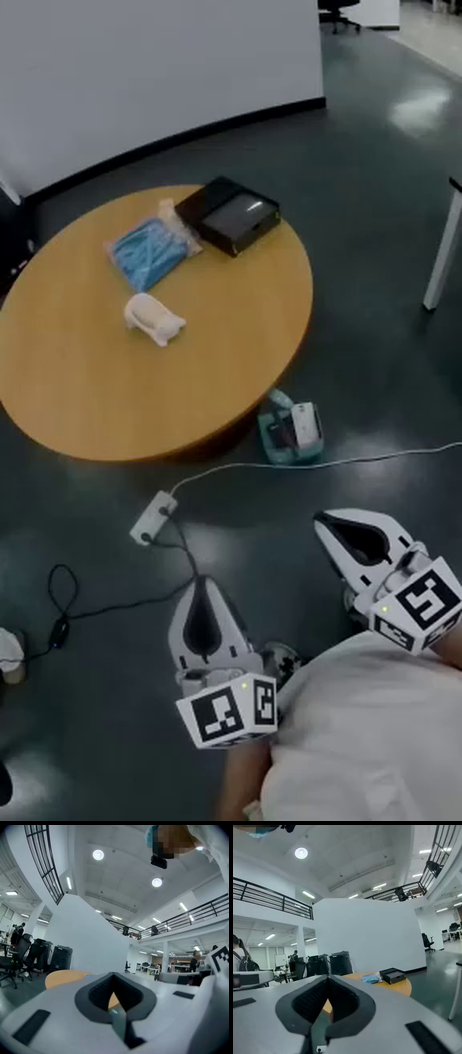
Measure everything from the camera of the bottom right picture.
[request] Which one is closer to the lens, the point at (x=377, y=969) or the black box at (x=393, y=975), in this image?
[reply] black box at (x=393, y=975)
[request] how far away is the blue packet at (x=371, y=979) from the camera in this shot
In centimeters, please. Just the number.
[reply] 85.9
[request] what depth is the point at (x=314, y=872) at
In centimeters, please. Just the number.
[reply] 380.8
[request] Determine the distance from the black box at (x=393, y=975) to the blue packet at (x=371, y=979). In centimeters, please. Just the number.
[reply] 24.7
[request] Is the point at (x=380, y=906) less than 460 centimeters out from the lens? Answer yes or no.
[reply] yes
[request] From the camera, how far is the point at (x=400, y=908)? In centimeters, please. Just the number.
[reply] 234.1
